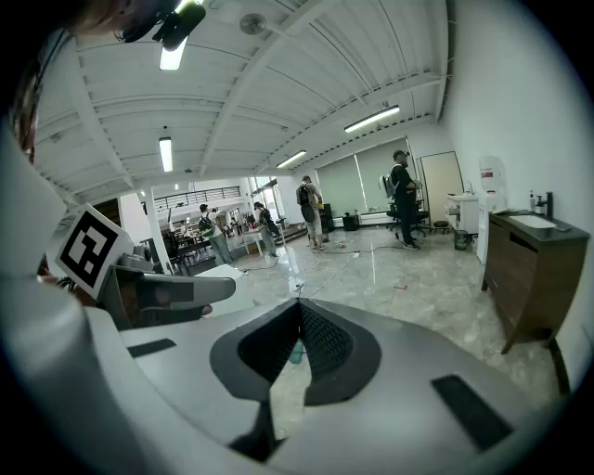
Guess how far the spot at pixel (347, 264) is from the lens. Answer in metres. 2.30 m or so.
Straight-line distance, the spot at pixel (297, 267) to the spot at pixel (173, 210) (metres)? About 5.45 m.
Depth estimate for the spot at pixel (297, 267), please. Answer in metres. Close to 2.69 m.
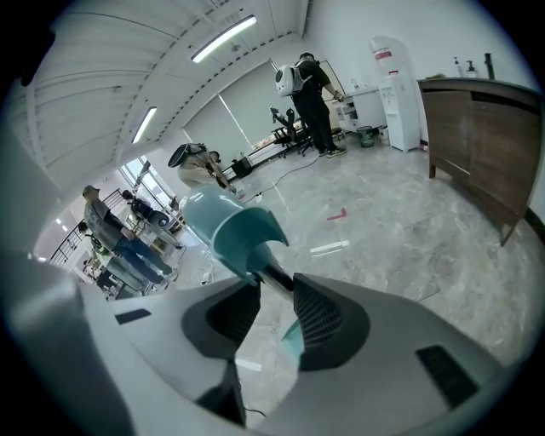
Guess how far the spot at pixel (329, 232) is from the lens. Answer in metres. 0.86 m or so.
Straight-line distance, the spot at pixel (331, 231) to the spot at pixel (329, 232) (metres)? About 0.02 m.
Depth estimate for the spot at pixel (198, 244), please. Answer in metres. Close to 1.83 m.
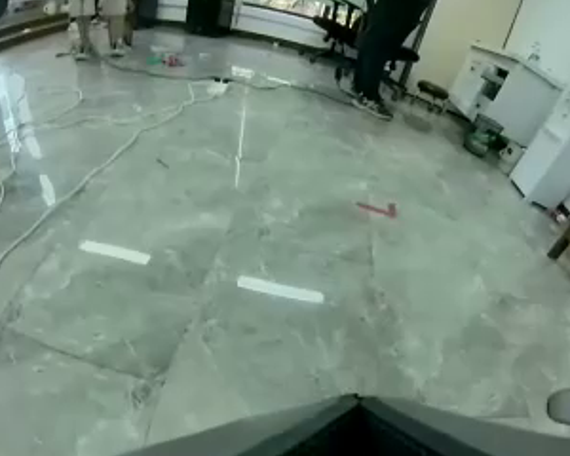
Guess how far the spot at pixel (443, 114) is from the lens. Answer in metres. 2.63 m or so.
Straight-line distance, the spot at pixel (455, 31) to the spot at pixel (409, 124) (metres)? About 1.69 m.
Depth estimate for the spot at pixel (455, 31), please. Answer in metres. Close to 2.44 m.
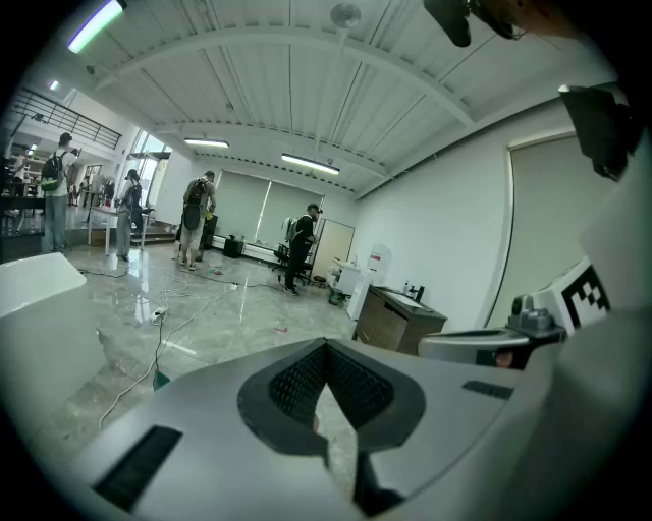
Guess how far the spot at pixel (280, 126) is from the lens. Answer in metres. 2.22 m or so.
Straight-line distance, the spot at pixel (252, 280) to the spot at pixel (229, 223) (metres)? About 2.90 m.
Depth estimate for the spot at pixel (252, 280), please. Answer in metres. Close to 2.93 m.
